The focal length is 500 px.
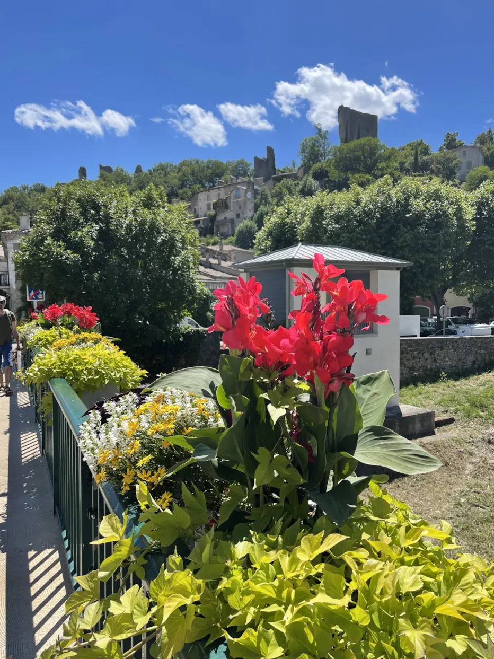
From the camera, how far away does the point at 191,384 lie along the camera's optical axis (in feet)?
5.00

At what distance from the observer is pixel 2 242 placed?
3860 centimetres

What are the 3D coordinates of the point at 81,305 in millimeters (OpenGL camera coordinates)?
(-5682, 836, -17006)

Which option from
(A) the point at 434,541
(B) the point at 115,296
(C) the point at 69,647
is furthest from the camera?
(B) the point at 115,296

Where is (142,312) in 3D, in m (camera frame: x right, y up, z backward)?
(-3.57, 0.58, -16.97)

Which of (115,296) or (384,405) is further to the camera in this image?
(115,296)

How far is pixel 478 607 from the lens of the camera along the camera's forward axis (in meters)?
0.93

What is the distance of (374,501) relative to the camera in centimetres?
133

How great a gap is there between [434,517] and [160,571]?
11.0 metres

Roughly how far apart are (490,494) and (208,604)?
1296cm

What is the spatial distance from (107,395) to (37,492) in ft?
3.18

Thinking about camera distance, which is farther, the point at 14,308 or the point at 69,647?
the point at 14,308

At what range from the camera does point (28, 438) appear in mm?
5264

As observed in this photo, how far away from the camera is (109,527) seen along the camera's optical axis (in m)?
1.29

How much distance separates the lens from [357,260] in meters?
15.3

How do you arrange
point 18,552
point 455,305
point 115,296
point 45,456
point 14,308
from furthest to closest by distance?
point 455,305
point 14,308
point 115,296
point 45,456
point 18,552

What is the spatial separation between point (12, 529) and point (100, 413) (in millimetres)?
1432

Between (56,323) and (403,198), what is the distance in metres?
23.3

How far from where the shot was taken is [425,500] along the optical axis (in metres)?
11.8

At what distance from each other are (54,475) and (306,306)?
9.82 ft

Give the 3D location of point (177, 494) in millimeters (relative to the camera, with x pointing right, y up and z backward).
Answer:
(-250, -597, -1781)

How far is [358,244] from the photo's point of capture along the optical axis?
86.3 ft
